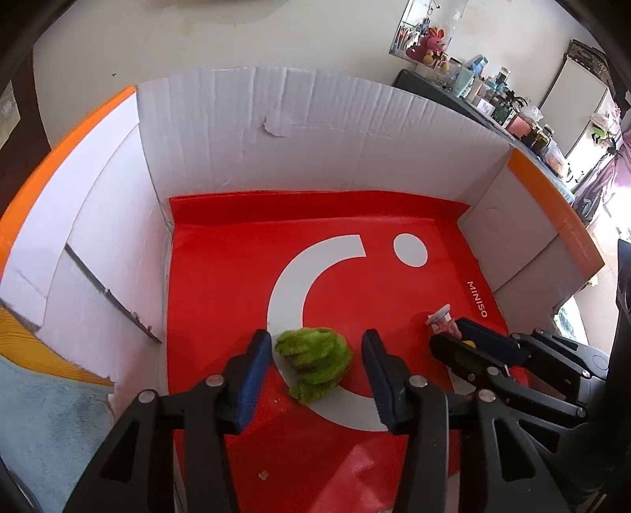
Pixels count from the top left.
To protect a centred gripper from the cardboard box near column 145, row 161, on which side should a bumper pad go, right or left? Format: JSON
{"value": "left"}
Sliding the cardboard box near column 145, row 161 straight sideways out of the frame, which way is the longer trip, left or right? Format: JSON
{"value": "right"}
